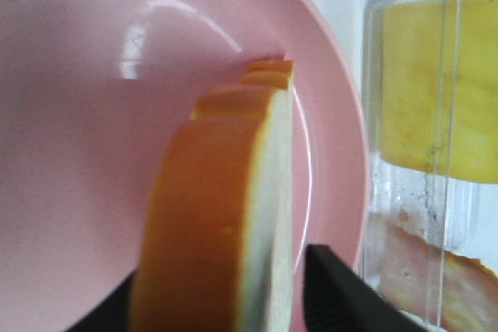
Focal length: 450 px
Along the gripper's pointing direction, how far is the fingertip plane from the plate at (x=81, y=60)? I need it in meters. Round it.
0.05 m
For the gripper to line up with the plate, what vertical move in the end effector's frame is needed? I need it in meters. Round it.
up 0.05 m
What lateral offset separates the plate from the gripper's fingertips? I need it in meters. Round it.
left 0.05 m
